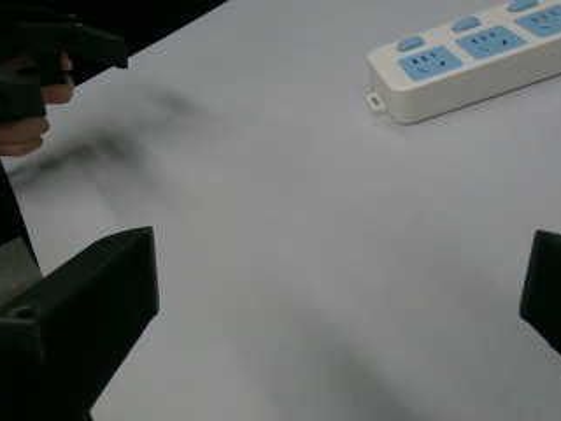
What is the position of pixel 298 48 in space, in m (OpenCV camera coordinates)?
(0.020, -0.169, 0.396)

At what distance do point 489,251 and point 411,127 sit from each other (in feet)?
0.365

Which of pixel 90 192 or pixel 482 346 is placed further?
pixel 90 192

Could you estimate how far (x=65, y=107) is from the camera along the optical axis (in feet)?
1.628

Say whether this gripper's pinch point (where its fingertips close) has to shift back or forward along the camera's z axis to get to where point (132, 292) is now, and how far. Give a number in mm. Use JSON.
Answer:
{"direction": "back", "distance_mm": 32}

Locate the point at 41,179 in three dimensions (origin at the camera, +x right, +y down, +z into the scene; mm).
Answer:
(-235, -30, 385)

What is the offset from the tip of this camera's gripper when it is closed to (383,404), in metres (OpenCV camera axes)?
(0.028, 0.073, 0.043)

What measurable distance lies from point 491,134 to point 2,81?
0.302 m

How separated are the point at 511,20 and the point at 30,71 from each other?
374 mm

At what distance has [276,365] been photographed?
0.181 metres

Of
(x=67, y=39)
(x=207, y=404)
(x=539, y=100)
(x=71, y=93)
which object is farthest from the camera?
(x=71, y=93)

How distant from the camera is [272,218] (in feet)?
0.806

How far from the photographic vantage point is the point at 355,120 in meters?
0.285

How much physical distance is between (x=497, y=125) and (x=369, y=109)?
91mm

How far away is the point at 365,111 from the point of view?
28.9 centimetres

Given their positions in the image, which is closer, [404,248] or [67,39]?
[404,248]

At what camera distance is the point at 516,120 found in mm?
231

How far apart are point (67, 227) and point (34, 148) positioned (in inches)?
3.46

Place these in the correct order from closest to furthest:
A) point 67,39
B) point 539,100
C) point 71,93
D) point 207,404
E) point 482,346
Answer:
point 482,346 → point 207,404 → point 539,100 → point 67,39 → point 71,93

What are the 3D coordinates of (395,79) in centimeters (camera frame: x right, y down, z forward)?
(7.7, -8.8, 25.1)

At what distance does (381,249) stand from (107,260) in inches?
6.20

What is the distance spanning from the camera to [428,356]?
0.160 meters

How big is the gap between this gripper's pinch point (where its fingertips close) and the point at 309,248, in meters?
0.110

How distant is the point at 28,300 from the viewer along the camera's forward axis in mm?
63

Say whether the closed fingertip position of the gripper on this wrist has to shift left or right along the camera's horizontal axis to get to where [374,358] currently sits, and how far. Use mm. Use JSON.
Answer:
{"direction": "right", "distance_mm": 28}

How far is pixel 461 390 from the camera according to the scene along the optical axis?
0.148 meters
